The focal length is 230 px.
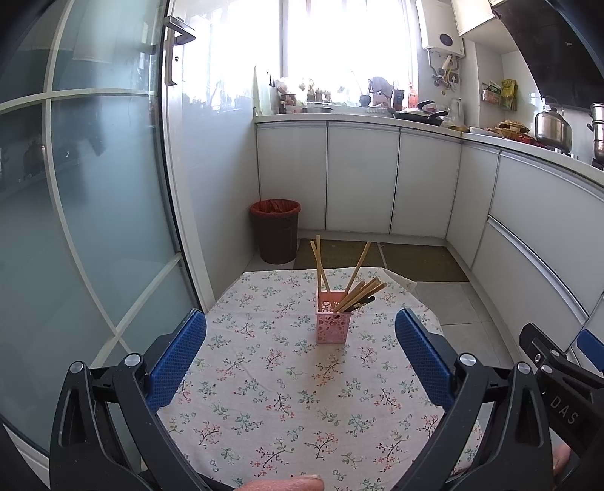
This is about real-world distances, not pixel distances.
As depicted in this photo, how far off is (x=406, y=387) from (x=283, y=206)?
112.2 centimetres

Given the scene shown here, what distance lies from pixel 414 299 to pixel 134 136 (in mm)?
788

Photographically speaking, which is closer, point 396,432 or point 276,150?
point 396,432

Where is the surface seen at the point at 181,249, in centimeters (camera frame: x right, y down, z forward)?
(-27.9, 0.6, 48.9)

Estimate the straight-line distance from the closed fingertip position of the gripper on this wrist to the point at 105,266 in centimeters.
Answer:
34.3

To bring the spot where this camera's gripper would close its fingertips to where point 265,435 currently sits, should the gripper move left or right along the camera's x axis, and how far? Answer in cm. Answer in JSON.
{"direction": "left", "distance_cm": 6.4}

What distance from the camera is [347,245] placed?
1425mm

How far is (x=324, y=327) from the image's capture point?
1.553 feet

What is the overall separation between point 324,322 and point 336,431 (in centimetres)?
22.9

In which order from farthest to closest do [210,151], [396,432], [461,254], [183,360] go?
[461,254] → [210,151] → [396,432] → [183,360]

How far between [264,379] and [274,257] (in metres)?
0.878

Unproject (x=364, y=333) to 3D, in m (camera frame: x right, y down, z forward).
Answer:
(0.150, 0.207, 0.519)

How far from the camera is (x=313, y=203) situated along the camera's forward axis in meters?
1.364

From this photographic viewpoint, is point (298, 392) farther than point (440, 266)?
No

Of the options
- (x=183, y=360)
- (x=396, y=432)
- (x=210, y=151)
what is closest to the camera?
(x=183, y=360)

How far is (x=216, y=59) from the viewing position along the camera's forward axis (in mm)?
643

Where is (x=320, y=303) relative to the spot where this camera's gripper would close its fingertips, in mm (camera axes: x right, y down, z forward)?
(40, 88, 366)

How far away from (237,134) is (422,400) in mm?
1174

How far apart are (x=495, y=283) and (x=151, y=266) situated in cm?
123.2

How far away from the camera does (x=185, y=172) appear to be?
0.462m

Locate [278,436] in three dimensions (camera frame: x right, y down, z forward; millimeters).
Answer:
(-41, 327, 303)

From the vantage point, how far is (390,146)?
1130mm

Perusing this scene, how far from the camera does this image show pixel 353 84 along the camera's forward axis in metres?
1.481

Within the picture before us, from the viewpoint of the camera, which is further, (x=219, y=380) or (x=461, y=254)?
(x=461, y=254)

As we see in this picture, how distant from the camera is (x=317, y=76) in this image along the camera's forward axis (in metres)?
1.500

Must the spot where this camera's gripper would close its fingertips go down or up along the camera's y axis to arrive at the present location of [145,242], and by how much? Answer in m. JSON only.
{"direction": "up", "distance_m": 0.044}

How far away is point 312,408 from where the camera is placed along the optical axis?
0.356 metres
